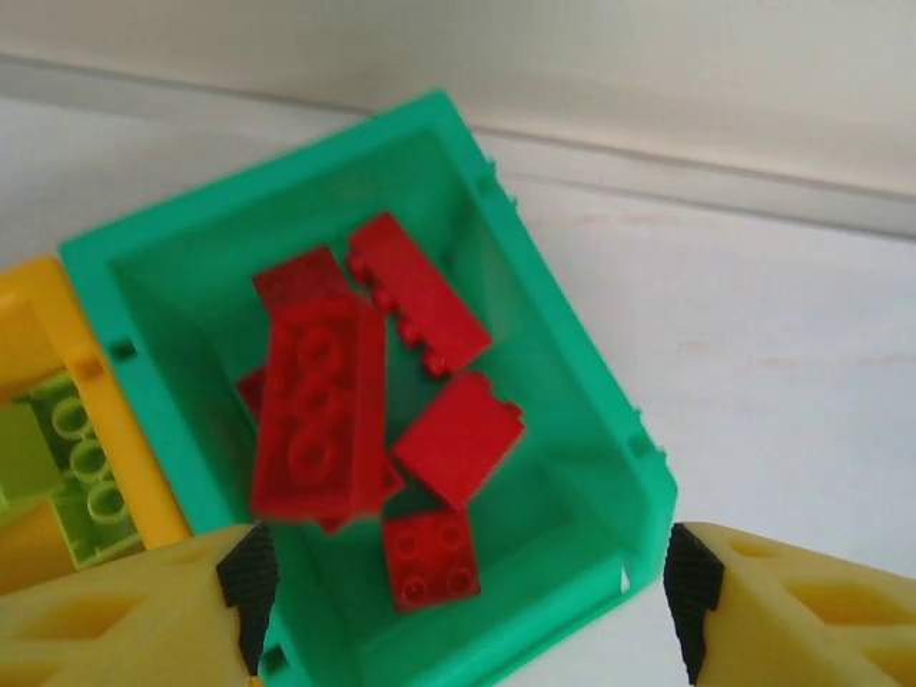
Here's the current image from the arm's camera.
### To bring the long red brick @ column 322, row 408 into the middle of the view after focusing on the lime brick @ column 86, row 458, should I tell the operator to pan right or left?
right

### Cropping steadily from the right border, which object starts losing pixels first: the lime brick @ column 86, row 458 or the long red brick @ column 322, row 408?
the long red brick

